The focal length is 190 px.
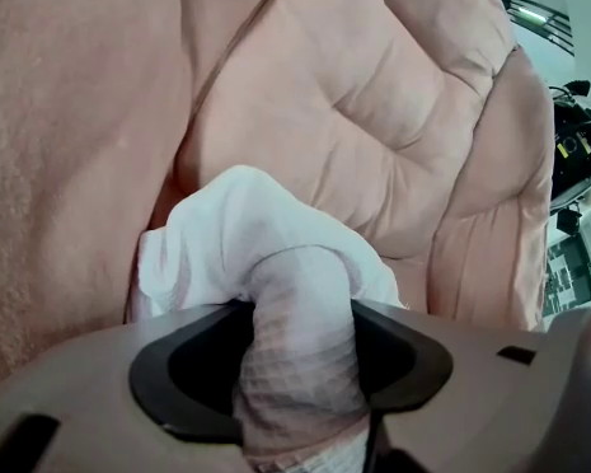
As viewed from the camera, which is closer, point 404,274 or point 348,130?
point 348,130

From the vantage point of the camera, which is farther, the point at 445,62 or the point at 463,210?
the point at 463,210

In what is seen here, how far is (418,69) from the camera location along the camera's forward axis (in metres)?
0.133

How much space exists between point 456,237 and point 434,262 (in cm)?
5.1

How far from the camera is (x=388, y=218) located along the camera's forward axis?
8.26 inches

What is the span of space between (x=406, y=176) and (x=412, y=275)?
0.149m

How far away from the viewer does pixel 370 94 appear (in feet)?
0.460

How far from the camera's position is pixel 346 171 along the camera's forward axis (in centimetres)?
16.7

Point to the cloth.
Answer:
(295, 318)

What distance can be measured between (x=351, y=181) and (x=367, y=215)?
1.82 inches

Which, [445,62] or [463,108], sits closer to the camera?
[445,62]

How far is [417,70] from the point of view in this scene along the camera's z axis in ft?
0.439

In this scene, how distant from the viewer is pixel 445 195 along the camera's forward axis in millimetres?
225

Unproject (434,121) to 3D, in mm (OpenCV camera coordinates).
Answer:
(164, -129, 169)

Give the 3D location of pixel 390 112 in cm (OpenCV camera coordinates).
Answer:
(9.6, -12.0, 15.4)

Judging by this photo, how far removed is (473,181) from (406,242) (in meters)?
0.141

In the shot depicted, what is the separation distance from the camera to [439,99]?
0.158 meters

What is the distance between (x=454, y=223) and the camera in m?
0.242
